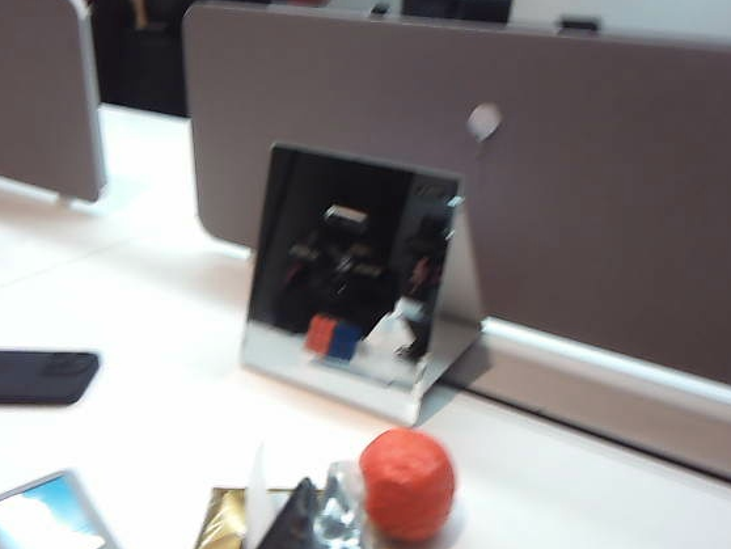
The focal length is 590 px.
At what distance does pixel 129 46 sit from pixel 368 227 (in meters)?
2.145

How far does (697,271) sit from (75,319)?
65.9 cm

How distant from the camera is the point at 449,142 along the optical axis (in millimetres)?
641

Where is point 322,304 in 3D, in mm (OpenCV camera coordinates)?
(-41, 29, 575)

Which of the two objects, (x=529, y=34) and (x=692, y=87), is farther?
(x=529, y=34)

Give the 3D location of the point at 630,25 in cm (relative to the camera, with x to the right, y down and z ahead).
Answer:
(152.6, -143.3, 337.3)

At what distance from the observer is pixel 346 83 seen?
672mm

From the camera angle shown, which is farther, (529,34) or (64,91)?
(64,91)

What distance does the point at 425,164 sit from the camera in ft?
2.183

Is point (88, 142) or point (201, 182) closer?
point (201, 182)

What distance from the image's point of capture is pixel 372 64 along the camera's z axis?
25.56 inches

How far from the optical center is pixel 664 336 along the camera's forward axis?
614mm

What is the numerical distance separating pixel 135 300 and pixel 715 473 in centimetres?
63.4

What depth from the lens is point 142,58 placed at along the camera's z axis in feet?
7.438

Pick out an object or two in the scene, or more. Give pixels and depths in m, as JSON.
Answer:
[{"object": "orange-red ball", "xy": [406, 481], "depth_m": 0.397}]

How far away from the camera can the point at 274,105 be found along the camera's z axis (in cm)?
72.9

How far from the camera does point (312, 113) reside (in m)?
0.708

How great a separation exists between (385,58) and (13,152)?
0.719 m
